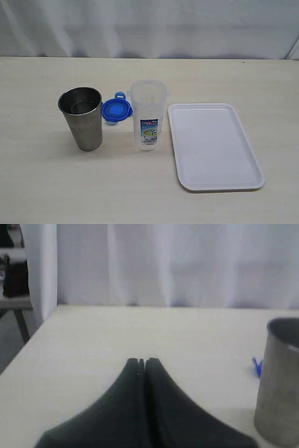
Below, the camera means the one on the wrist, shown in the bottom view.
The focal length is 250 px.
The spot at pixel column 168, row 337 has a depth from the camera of fifty-seven centimetres.
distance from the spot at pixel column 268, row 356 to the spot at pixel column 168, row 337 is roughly twenty-nine centimetres
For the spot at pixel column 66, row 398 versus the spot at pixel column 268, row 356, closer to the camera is the spot at pixel column 268, row 356.
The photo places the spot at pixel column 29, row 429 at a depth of thirty-five centimetres.
